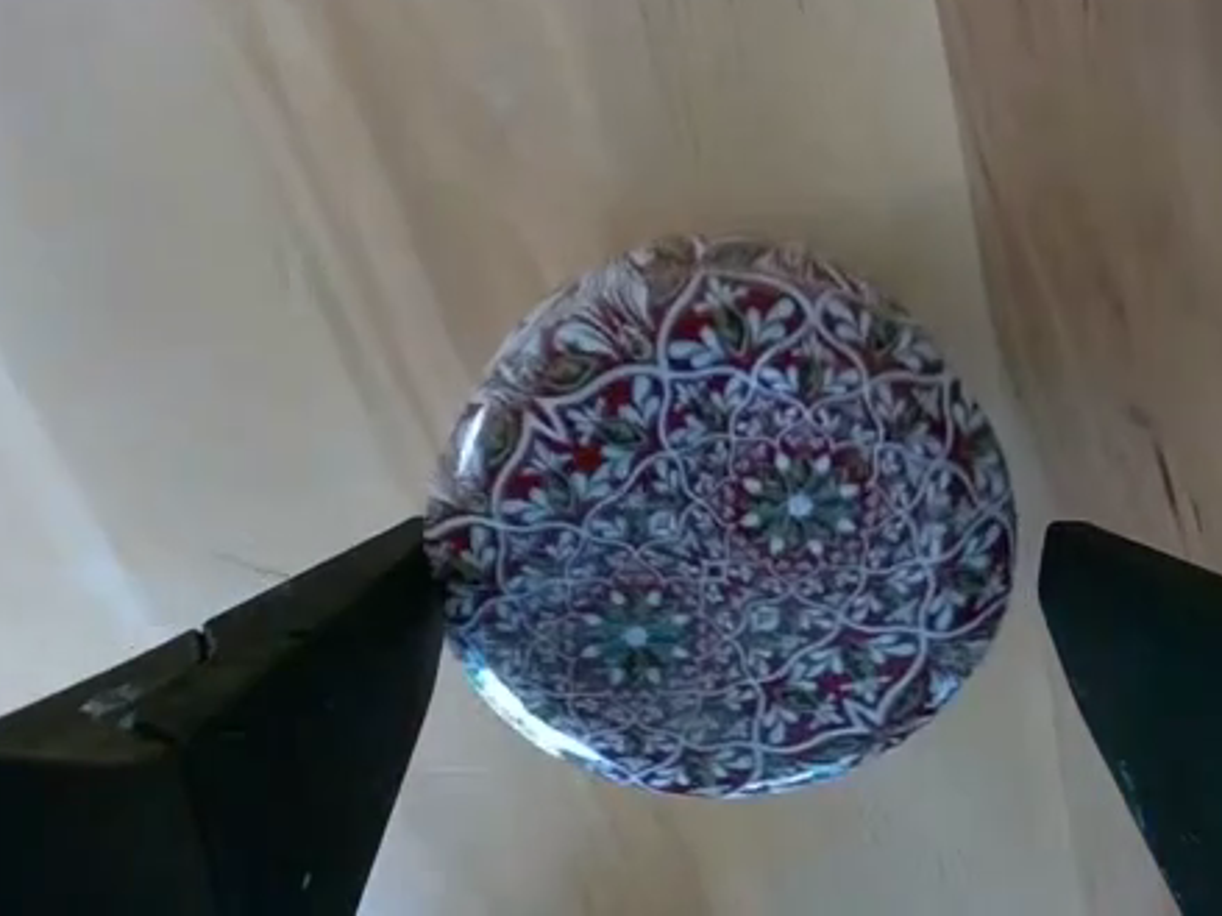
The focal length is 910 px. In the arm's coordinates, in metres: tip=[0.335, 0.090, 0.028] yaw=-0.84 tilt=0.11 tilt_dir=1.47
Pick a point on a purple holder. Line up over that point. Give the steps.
Purple holder: at (725, 510)
Spot straight below the gripper: (758, 580)
Error right in the picture ≈ -0.004 m
Error up in the picture ≈ 0.015 m
Picture right, in the arm's axes = (cos(yaw), sin(yaw)) = (cos(-0.84), sin(-0.84)) = (0.667, -0.745)
Picture up, in the arm's axes = (-sin(yaw), cos(yaw)) = (0.745, 0.667)
Move = error right · picture right + error up · picture up = -0.004 · (0.667, -0.745) + 0.015 · (0.745, 0.667) = (0.009, 0.013) m
Target = tip + move = (0.335, 0.090) + (0.009, 0.013) = (0.344, 0.103) m
Length of the move = √(0.009² + 0.013²) = 0.016 m
Already lined up (within 0.02 m)? 0.016 < 0.02, so yes
